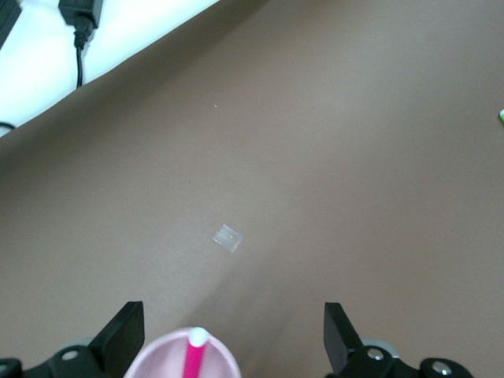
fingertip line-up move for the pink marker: left 0.03 m / down 0.05 m
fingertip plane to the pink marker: 0.06 m
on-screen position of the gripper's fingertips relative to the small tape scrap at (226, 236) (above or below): below
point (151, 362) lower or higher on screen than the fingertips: lower
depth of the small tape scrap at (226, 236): 0.37 m
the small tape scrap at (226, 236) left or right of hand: left
